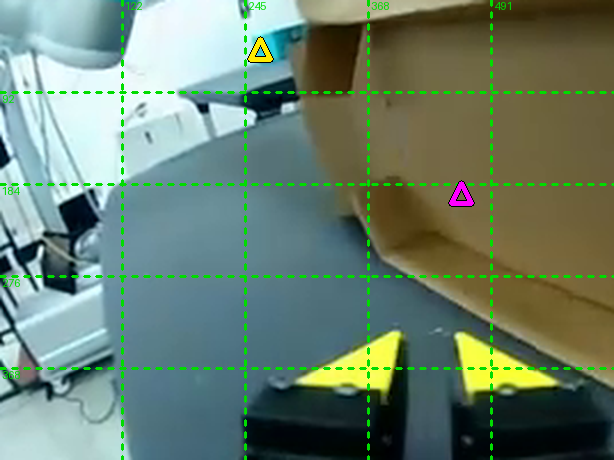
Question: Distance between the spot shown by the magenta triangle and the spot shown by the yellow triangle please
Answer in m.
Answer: 2.325

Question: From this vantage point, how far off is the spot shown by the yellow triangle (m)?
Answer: 2.366

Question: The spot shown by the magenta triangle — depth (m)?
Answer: 0.251

